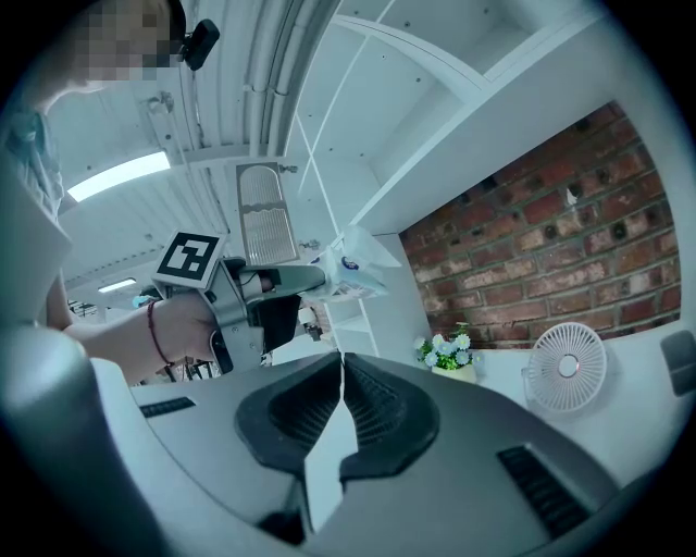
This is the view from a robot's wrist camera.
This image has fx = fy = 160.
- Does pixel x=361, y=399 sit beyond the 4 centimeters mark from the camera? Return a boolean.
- true
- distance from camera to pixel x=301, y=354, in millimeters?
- 1302 millimeters
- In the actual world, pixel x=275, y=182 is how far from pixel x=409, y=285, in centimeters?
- 75.7 centimeters
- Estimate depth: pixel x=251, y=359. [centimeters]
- 13.4 centimeters
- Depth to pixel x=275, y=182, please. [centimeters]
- 70.5 centimeters
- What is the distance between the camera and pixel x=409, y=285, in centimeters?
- 50.6 centimeters
